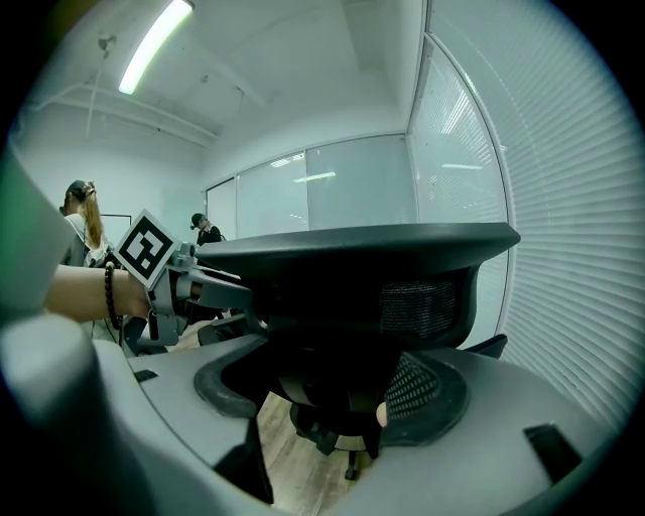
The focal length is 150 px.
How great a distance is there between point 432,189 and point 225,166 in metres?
3.260

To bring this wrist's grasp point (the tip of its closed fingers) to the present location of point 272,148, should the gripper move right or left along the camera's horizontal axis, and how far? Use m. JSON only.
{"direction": "left", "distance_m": 0.782}

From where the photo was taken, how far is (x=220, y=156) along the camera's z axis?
236.8 centimetres

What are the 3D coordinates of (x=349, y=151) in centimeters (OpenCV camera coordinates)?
(32.0, -133.5, 167.7)

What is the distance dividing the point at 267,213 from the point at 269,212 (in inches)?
1.50

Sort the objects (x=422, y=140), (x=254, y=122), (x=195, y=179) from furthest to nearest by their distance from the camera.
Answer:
(x=195, y=179) > (x=254, y=122) > (x=422, y=140)

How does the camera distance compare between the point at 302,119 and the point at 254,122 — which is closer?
the point at 302,119

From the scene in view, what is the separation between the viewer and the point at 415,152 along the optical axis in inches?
50.88

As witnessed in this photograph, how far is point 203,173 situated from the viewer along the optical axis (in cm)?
256.0

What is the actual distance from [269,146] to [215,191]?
4.779ft

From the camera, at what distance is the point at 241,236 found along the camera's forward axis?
90.48 inches

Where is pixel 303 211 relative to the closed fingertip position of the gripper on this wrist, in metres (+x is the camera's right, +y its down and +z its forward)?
(-0.251, -0.659, 1.816)

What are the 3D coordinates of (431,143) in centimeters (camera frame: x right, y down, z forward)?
(86.1, -91.0, 89.0)

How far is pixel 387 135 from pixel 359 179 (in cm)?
71.4

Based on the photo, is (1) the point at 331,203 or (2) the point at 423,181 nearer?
(2) the point at 423,181

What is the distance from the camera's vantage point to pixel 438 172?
35.37 inches

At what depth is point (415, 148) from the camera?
1.256 meters

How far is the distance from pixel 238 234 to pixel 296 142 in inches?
66.67

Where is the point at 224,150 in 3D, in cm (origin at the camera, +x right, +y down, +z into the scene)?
(-196.7, -211.9, 232.5)

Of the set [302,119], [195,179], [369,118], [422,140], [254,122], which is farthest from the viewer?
[195,179]

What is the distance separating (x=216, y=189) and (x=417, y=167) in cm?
334.0

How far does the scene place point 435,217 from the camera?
1.060 m

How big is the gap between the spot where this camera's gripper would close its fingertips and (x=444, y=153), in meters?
1.293

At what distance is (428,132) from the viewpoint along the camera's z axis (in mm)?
884

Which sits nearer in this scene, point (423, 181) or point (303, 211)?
point (423, 181)

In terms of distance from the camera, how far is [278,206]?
2.036m
